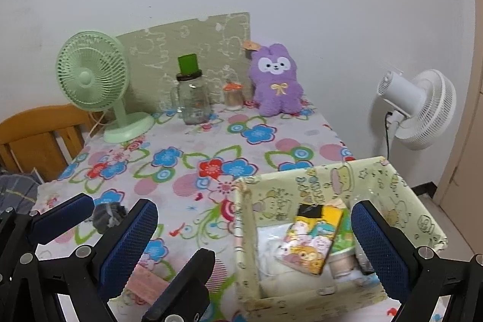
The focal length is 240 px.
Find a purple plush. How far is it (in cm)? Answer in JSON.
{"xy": [278, 93], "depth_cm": 61.5}
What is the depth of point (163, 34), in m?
0.64
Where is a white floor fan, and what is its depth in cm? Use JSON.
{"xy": [423, 102], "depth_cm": 60.1}
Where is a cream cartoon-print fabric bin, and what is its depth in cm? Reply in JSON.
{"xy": [267, 200], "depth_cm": 27.9}
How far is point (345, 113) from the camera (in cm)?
82.9
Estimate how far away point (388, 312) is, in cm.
17.5
